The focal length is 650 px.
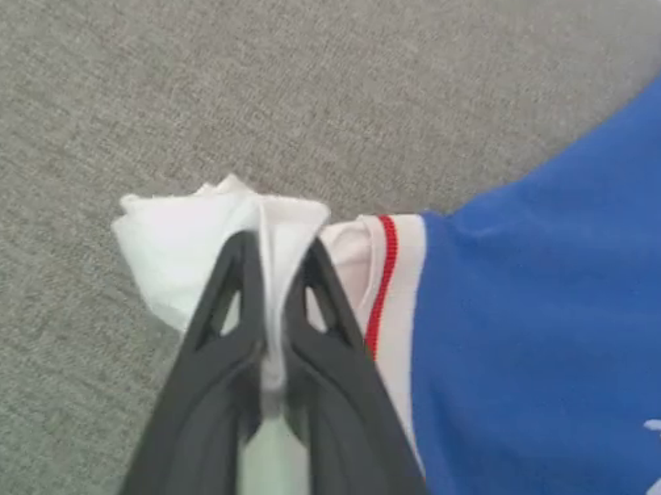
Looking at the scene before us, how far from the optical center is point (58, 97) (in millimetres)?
171

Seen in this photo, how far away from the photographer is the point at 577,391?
20.0cm

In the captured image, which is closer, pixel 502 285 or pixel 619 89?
pixel 502 285

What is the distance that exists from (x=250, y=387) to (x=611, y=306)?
0.172 meters

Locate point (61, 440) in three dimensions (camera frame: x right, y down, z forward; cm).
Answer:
(-6.0, 4.3, 14.8)

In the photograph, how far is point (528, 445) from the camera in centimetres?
18.6

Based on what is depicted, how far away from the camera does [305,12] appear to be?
0.220m

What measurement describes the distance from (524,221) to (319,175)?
6.7 centimetres

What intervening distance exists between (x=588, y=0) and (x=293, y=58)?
7.41 inches

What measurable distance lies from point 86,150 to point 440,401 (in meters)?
0.115

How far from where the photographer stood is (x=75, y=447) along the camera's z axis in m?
0.149

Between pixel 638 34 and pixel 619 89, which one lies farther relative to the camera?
pixel 638 34

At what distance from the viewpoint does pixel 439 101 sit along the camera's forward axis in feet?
0.751

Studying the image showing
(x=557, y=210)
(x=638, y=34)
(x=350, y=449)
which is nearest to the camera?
(x=350, y=449)

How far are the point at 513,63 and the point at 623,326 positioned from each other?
0.109m

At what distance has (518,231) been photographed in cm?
20.6

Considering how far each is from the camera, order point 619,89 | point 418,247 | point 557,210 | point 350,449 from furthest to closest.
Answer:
1. point 619,89
2. point 557,210
3. point 418,247
4. point 350,449

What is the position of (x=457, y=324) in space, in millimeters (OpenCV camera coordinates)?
(35, 21, 189)

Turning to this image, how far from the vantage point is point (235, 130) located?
0.189m

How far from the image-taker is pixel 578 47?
28.8 centimetres

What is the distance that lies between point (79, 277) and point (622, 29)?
285 millimetres

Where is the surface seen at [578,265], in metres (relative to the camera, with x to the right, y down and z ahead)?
(0.080, 0.006, 0.216)

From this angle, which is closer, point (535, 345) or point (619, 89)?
point (535, 345)
